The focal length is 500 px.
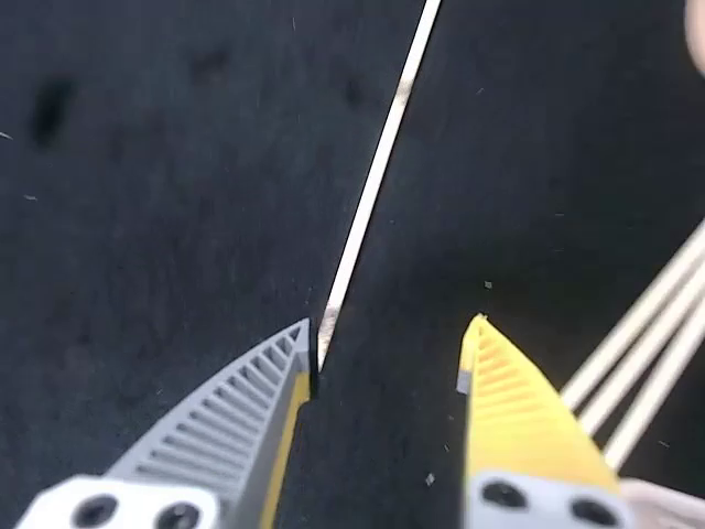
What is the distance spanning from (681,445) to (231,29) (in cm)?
26.2

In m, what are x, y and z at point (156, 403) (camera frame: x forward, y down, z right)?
(0.210, 0.059, -0.082)

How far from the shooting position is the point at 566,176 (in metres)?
0.214

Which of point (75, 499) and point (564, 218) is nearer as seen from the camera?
point (75, 499)

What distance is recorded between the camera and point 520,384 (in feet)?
0.351

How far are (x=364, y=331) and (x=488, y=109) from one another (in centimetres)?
11.0

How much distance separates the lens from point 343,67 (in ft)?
0.727

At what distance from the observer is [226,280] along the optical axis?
215 millimetres

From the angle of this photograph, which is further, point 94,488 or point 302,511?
point 302,511

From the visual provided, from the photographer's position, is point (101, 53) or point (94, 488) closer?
point (94, 488)

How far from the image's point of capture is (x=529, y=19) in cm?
22.0

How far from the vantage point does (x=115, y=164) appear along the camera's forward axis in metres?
0.222

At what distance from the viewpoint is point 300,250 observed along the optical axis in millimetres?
215

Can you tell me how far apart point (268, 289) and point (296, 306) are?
0.048ft

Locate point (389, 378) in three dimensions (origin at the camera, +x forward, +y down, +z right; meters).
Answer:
(0.209, 0.048, 0.015)

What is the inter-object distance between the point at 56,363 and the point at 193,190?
0.307 feet

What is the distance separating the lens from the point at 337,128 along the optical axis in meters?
0.219

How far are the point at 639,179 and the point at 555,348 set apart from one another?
81 mm

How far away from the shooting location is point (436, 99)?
0.717 ft

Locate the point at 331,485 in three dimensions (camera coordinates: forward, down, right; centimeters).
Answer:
(20.5, 9.1, -0.9)

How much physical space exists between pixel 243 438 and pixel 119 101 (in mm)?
190
